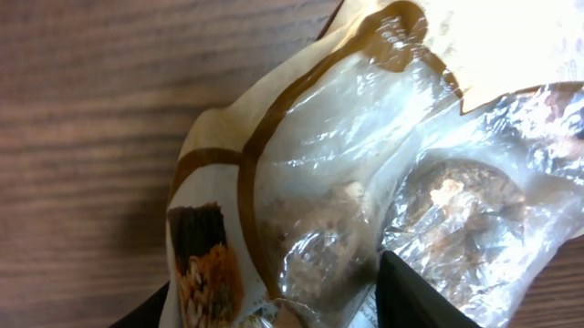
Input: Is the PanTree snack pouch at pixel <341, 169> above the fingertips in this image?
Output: yes
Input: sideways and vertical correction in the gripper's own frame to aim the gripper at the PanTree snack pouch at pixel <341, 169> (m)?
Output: 0.016 m right and 0.030 m up
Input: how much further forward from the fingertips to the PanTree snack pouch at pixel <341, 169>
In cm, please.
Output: roughly 1.3 cm
